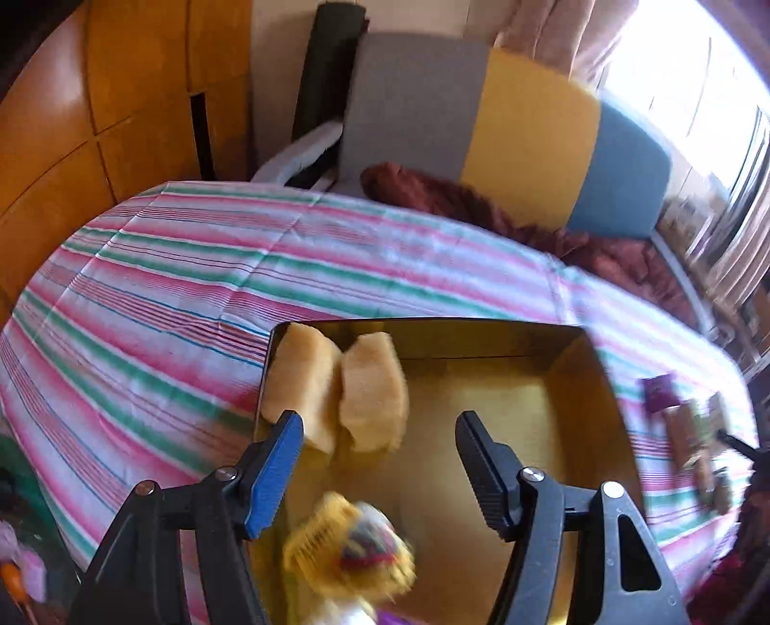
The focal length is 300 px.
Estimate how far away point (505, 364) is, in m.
0.256
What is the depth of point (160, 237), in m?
0.326
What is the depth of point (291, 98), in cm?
85.7
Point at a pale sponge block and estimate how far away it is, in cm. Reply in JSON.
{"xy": [303, 382], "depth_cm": 16.9}
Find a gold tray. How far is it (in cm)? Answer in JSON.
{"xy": [535, 382], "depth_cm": 24.8}
